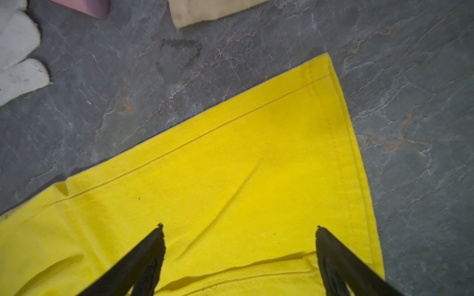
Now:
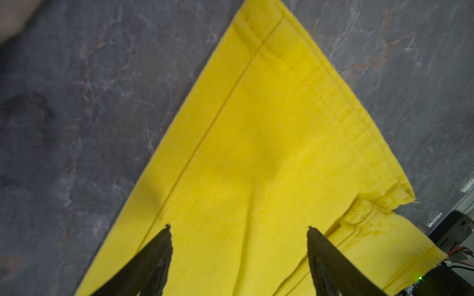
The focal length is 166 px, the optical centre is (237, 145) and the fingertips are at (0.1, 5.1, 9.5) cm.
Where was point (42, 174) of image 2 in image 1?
[174, 76]
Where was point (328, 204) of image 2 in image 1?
[302, 229]
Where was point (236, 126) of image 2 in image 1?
[271, 118]
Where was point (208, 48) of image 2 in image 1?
[282, 69]
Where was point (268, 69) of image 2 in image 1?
[307, 98]
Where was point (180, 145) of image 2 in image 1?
[237, 107]
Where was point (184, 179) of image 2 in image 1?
[226, 126]
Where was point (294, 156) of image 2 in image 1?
[295, 165]
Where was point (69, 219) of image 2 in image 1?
[164, 106]
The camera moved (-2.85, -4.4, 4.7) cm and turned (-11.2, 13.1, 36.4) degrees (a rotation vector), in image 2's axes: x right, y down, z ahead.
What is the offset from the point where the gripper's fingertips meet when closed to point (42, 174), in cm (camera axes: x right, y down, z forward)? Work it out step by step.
Match in image 1: (174, 76)
Lens distortion: small, but non-square pixels can throw off triangulation
Depth ≈ 8.4 cm
Right of the camera = (x − centre x) × depth ÷ focal length = (42 − 237) × 8.4 ÷ 166 = -9.9 cm
Down from the camera = (y − centre y) × depth ÷ focal length = (174 − 145) × 8.4 ÷ 166 = 1.5 cm
Offset = (right, down, depth) − fingertips = (-9.9, 1.5, 8.4) − (0.1, 5.1, 9.5) = (-10.0, -3.6, -1.1) cm
Between the fingers? no
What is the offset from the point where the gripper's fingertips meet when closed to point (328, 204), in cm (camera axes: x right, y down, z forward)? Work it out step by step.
Match in image 1: (302, 229)
Lens distortion: small
Without the rotation = (302, 229) rotated by (11.2, -13.1, -36.4) degrees = (284, 152)
Disparity in y = 152 − 204 = -52 px
Pixels from centre = 152 − 145 = 7 px
Depth = (focal length × move down − pixels from centre × move ahead) ÷ disparity = (166 × (-4.4) − 7 × 4.7) ÷ (-52) = (-730.4 − 32.9) ÷ (-52) = -763.3 ÷ (-52) = 14.7 cm
Right of the camera ≈ 8.1 cm
Down from the camera ≈ 4.9 cm
Offset = (right, down, depth) − fingertips = (8.1, 4.9, 14.7) − (0.1, 5.1, 9.5) = (8.0, -0.2, 5.2) cm
Between the fingers? no
